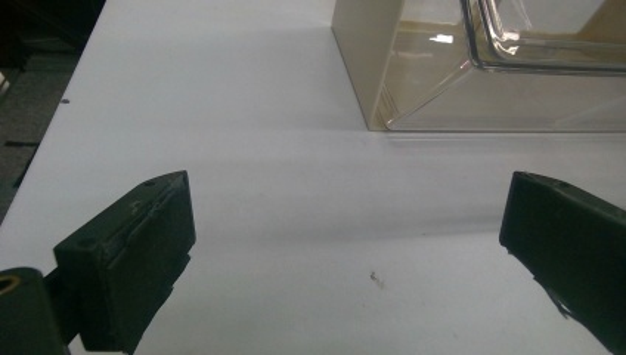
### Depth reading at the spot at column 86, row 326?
Roughly 6cm.

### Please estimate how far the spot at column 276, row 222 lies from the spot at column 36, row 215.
Around 11cm.

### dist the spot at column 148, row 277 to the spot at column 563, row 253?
They're about 9cm apart.

